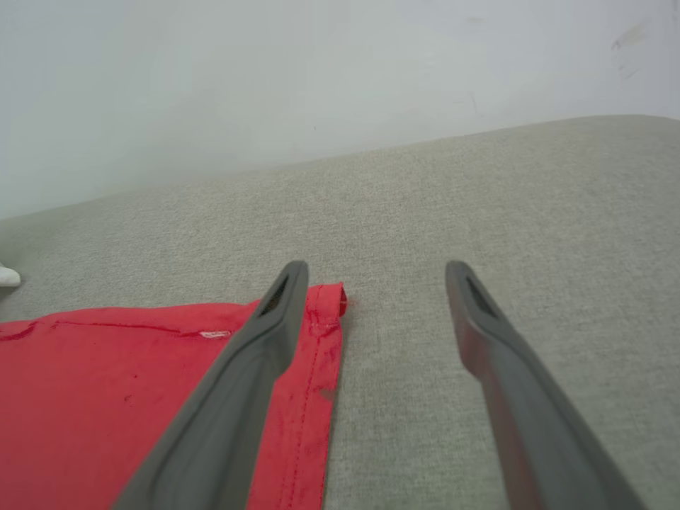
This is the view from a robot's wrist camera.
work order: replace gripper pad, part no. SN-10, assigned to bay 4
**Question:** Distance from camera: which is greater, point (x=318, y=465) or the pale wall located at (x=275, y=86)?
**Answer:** The pale wall located at (x=275, y=86)

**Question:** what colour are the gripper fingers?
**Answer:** the gripper fingers are grey.

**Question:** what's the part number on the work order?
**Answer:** the part number is SN-10.

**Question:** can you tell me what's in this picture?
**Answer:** two grey gripper fingers hover over a grey fabric-covered surface with a red cloth on the left and a pale wall behind.

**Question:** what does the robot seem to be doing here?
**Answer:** it looks like the gripper is moving in to grab or fold a piece of cloth, though it isn't holding anything yet.

